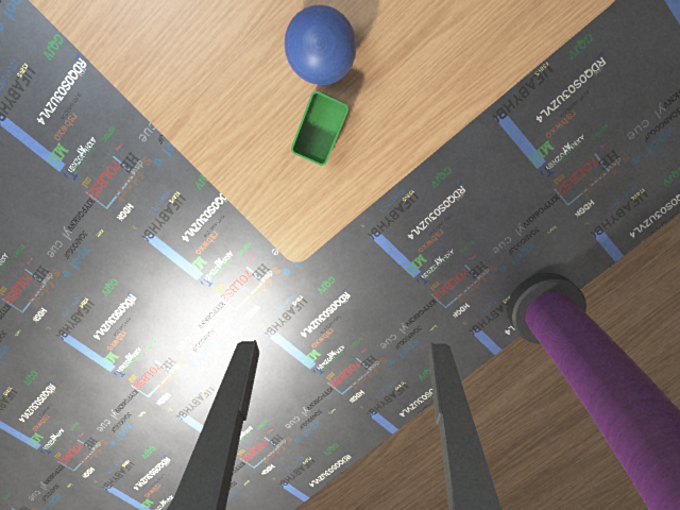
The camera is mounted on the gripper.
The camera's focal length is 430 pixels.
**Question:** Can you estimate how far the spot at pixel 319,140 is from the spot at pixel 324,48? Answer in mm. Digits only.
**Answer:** 106

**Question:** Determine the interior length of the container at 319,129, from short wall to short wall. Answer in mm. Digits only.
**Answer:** 61

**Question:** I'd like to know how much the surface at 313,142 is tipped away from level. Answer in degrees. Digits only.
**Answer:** 0

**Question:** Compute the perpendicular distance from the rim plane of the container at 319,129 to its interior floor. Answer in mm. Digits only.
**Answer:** 29

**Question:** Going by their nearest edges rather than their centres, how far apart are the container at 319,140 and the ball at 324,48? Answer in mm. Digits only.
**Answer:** 6

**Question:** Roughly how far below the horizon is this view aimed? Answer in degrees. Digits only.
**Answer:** 69

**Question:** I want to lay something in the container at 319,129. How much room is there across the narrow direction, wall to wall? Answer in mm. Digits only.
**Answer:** 35

